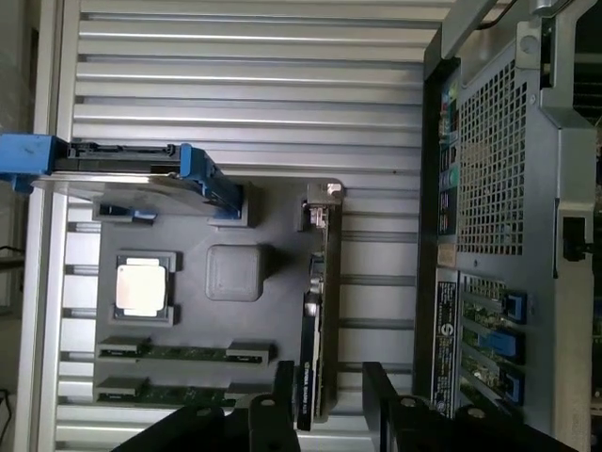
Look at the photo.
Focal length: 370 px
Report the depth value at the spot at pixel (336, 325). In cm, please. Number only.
33.2
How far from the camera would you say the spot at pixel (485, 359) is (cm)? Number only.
26.2
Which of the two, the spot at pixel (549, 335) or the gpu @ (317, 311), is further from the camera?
gpu @ (317, 311)
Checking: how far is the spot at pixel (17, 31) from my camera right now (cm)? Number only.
109.2
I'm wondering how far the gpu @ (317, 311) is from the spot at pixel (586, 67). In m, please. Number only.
0.313
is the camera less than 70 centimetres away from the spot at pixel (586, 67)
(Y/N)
Y
